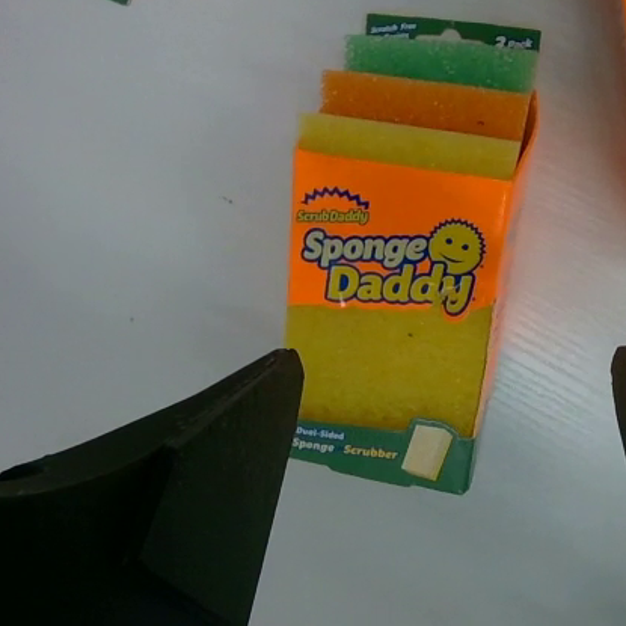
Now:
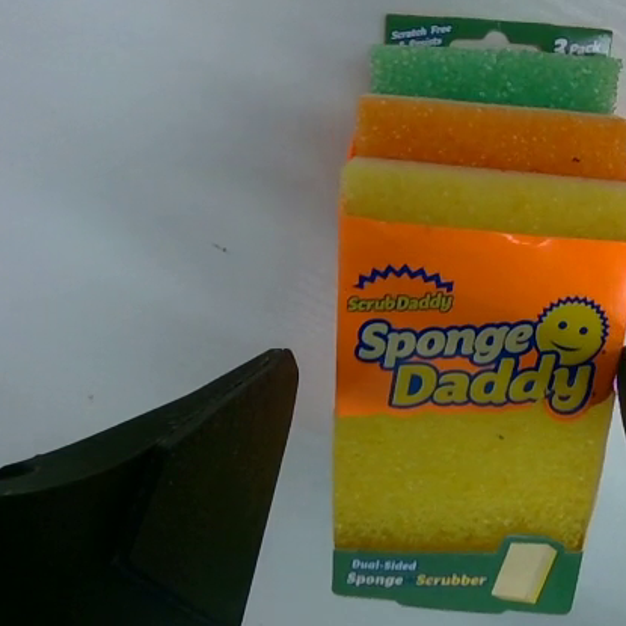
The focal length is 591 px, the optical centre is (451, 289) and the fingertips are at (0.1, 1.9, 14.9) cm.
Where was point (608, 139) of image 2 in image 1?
[507, 108]
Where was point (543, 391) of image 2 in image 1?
[436, 294]
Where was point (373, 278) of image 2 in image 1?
[314, 196]
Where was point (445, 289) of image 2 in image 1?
[363, 206]
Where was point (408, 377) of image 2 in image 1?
[338, 276]
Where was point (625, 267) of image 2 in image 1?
[497, 199]
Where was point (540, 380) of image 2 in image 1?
[433, 285]
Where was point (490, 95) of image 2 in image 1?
[434, 76]
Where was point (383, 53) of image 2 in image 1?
[355, 40]
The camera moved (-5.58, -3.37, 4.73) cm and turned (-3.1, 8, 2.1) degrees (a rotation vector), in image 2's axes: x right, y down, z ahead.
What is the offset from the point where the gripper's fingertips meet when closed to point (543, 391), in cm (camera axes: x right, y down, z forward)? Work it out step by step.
Same point in image 1: (436, 294)
Lens distortion: small
Corrected for the turn = (436, 294) rotated by (3.1, -8, -2.1) degrees = (352, 264)
Disparity in x = 352 − 543 = -191 px
Pixels from centre = 352 − 451 = -99 px
Depth = (focal length × move right − pixels from centre × move ahead) / disparity = (591 × (-5.58) − (-99) × 4.73) / (-191) = (-3297.78 − (-468.27)) / (-191) = -2829.51 / (-191) = 14.8 cm
Right of the camera = (x − centre x) × depth / focal length = (543 − 451) × 14.8 / 591 = 2.3 cm
Down from the camera = (y − centre y) × depth / focal length = (391 − 289) × 14.8 / 591 = 2.6 cm
From the fingertips = (right, down, depth) − fingertips = (2.3, 2.6, 14.8) − (0.1, 1.9, 14.9) = (2.2, 0.7, -0.1) cm
Between the fingers? maybe
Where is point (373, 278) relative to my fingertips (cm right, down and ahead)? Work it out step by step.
Same point in image 1: (314, 196)
Lens distortion: small
Corrected for the turn = (314, 196) rotated by (3.1, -8, -2.1) degrees = (217, 165)
Disparity in x = 217 − 373 = -156 px
Pixels from centre = 217 − 451 = -234 px
Depth = (focal length × move right − pixels from centre × move ahead) / disparity = (591 × (-5.58) − (-234) × 4.73) / (-156) = (-3297.78 − (-1106.82)) / (-156) = -2190.96 / (-156) = 14.0 cm
Right of the camera = (x − centre x) × depth / focal length = (373 − 451) × 14.0 / 591 = -1.8 cm
Down from the camera = (y − centre y) × depth / focal length = (278 − 289) × 14.0 / 591 = -0.3 cm
From the fingertips = (right, down, depth) − fingertips = (-1.8, -0.3, 14.0) − (0.1, 1.9, 14.9) = (-1.9, -2.2, -0.9) cm
Between the fingers? no
